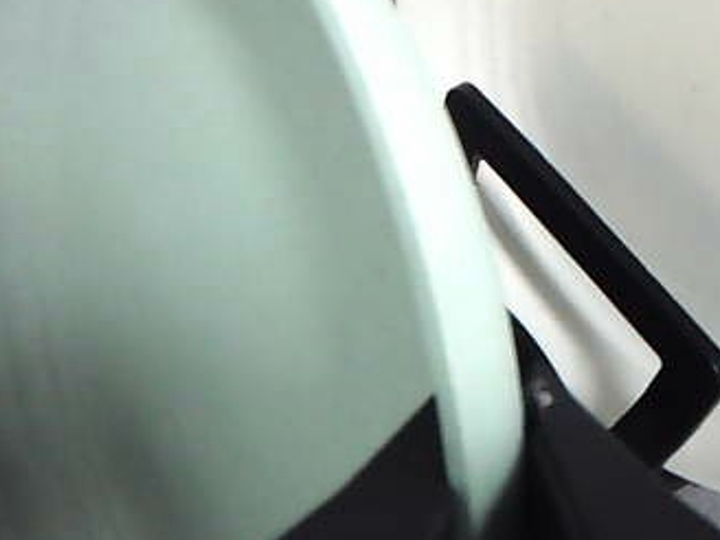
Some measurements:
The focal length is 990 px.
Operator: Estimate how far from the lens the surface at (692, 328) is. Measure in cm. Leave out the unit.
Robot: 22.6
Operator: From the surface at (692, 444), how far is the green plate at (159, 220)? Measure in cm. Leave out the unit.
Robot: 14.4
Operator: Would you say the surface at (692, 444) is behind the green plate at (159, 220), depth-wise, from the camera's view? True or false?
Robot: true
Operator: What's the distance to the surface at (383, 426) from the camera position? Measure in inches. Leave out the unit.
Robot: 6.2
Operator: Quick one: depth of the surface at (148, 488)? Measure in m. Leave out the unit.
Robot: 0.223
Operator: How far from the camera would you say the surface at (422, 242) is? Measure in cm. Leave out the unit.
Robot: 9.8
